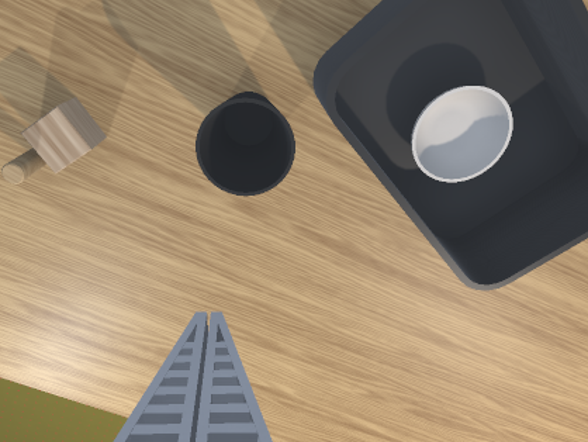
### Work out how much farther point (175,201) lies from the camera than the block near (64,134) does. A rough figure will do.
3 inches

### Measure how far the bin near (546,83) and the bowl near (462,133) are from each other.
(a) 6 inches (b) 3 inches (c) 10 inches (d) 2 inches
(b)

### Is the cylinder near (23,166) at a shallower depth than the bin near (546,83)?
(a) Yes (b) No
(a)

